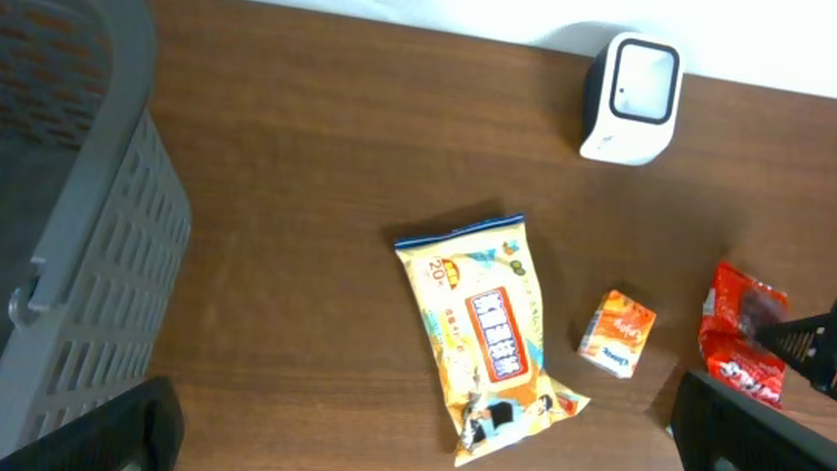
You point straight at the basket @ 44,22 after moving 23.2 cm left and 5.1 cm up.
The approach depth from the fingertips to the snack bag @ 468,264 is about 36.1 cm.
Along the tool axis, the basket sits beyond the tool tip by 24.7 cm.
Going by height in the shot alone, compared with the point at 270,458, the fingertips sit higher.
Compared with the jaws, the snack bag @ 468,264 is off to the right.
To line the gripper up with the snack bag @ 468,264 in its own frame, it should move 3.6 cm right and 18.3 cm down.
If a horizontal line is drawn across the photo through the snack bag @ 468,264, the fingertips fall below it.
